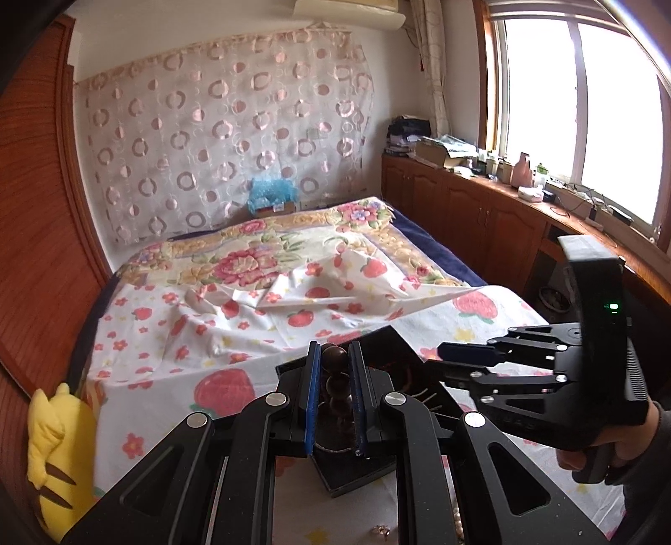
Of the two, point <487, 110> and point <217, 406>, the one nearest the camera is point <217, 406>.
The segment joining point <553, 299> and point <289, 359> has a length of one hundred sixty-three centimetres.
The camera depth at point <298, 105> is one hundred fifty-six centimetres.
Looking through the camera, point <553, 299> is about one hundred sixteen centimetres away.
Measured from the camera, point <460, 282> is eighty-eight centimetres away.
The camera sees point <387, 497> at a depth of seventeen centimetres.
The vector from point <487, 110> to point <460, 282> has a length of one hundred forty-three centimetres.
